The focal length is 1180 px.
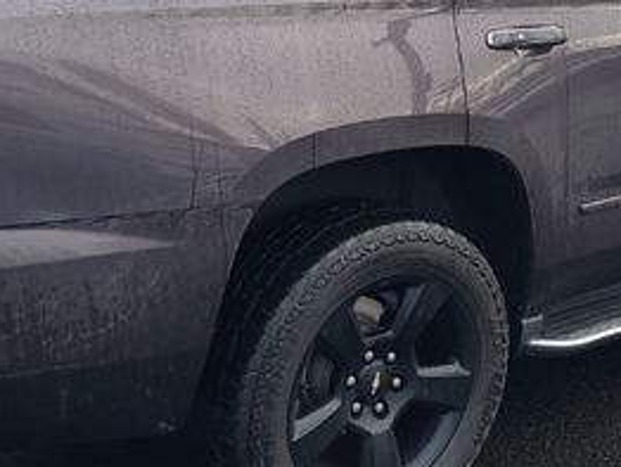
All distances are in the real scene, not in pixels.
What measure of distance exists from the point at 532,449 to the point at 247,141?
4.73 feet

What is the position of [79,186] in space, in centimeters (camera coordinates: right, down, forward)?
(-44, -9, 229)

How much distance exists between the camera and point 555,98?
2922 millimetres

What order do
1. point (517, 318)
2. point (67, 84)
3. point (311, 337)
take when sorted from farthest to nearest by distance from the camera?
1. point (517, 318)
2. point (311, 337)
3. point (67, 84)

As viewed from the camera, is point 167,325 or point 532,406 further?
point 532,406

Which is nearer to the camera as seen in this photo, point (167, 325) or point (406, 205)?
point (167, 325)

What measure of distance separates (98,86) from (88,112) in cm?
5

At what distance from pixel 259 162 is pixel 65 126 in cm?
42

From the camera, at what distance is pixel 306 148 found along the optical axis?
2.54 m

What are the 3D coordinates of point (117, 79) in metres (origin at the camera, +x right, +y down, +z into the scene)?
(-0.37, -0.30, 2.29)

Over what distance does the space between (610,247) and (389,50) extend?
989 millimetres

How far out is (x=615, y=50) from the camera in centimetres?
303

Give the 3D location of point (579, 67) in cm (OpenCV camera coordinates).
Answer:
(68, -42, 295)

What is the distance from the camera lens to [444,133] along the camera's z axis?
273 cm

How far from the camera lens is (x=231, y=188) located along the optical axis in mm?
2453

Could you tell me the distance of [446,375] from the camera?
116 inches

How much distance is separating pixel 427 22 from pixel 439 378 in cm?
88

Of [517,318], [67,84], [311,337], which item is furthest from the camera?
[517,318]

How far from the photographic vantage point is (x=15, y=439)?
2.45 metres

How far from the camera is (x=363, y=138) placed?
2622 mm

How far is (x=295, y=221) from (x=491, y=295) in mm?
550

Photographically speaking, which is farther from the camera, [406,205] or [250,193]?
[406,205]

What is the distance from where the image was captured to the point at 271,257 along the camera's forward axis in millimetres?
2656
